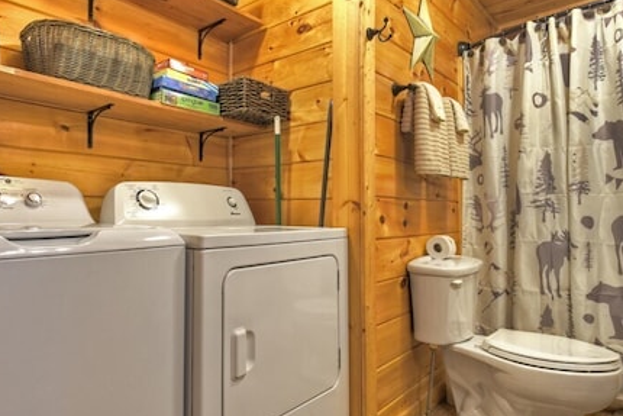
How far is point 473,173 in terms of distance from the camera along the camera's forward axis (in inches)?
97.1

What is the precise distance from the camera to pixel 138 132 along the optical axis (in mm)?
1636

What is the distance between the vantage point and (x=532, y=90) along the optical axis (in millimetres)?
2280

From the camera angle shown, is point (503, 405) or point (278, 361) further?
point (503, 405)

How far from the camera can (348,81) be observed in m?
1.65

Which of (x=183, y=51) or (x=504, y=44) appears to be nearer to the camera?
(x=183, y=51)

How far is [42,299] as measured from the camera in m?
0.80

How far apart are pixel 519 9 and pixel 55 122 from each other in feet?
9.09

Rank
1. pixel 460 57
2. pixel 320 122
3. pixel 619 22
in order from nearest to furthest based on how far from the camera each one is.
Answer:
pixel 320 122 < pixel 619 22 < pixel 460 57

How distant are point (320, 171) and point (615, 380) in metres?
1.32

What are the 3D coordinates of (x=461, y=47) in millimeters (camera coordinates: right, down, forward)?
(853, -939, 2475)

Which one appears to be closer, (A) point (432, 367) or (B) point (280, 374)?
(B) point (280, 374)

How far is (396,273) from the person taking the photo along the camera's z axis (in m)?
1.91

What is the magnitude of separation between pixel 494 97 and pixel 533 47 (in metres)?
0.30

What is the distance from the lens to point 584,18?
2168 mm

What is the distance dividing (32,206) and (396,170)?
1.42 metres

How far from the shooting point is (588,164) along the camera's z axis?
2.16 meters

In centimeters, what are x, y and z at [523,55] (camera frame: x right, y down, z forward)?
(112, -82, 233)

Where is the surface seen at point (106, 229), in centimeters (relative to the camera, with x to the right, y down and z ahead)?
(-50, 5, 96)

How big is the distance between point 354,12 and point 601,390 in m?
1.68

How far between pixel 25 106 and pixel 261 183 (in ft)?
3.26

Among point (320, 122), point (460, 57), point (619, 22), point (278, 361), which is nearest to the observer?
point (278, 361)

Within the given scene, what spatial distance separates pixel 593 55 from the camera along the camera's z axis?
2.15 metres
